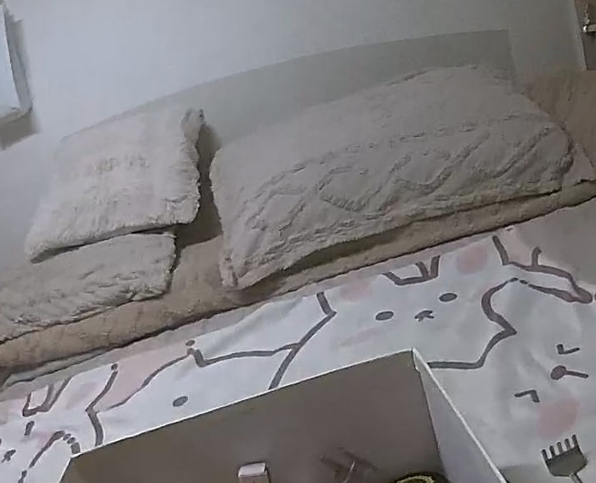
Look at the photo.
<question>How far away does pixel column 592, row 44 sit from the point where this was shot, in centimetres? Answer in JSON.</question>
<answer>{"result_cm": 119.2}</answer>
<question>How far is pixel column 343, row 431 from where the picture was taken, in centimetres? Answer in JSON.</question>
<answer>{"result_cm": 32.5}</answer>
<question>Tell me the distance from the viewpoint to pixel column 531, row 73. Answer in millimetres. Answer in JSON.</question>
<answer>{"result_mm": 1257}</answer>
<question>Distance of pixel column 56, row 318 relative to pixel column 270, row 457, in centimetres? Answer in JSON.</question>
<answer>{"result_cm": 68.9}</answer>
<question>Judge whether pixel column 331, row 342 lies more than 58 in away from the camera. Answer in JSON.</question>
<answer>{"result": false}</answer>
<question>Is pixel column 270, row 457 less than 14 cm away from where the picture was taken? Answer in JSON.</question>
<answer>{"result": false}</answer>
